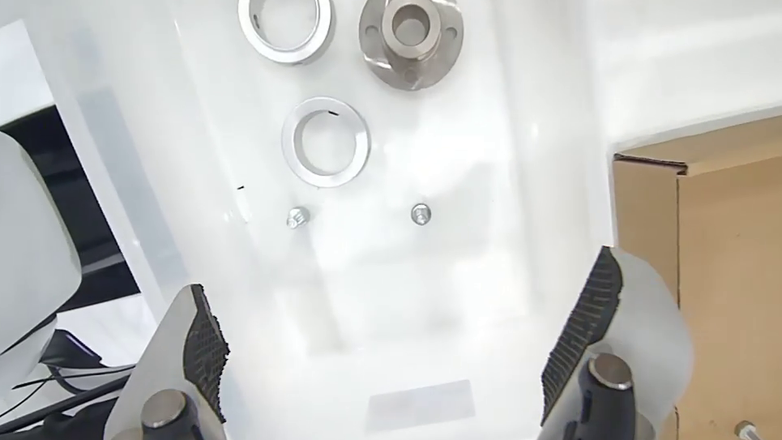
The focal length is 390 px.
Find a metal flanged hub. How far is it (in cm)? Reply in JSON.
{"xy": [412, 27], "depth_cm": 19.7}
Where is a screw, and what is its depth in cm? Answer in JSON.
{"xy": [743, 430], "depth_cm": 29.2}
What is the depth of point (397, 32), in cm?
19.9
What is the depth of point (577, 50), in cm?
21.3
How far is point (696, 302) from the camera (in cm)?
25.9
